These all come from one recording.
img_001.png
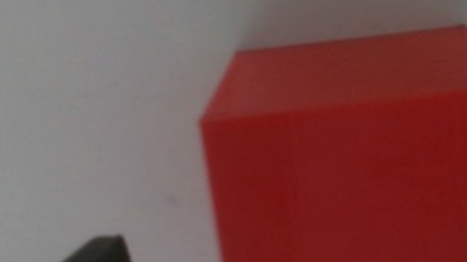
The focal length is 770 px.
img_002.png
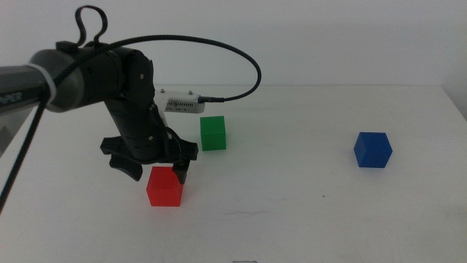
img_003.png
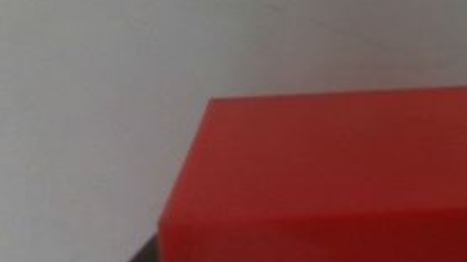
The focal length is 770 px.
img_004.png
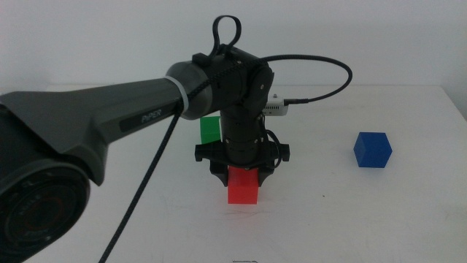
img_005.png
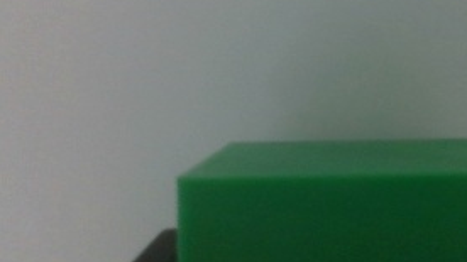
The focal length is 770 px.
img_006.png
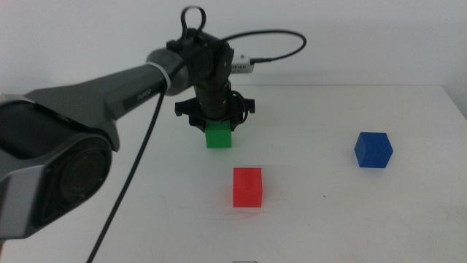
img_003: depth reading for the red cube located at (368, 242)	9 cm
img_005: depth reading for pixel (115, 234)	17 cm
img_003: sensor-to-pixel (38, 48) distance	16 cm
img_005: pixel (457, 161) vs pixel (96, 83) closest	pixel (457, 161)
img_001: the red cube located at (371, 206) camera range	12 cm
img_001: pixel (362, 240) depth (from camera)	12 cm
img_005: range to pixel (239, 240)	10 cm
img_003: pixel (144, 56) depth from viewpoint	16 cm
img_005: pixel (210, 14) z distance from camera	17 cm
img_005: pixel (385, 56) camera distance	17 cm
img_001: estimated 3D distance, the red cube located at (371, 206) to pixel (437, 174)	1 cm
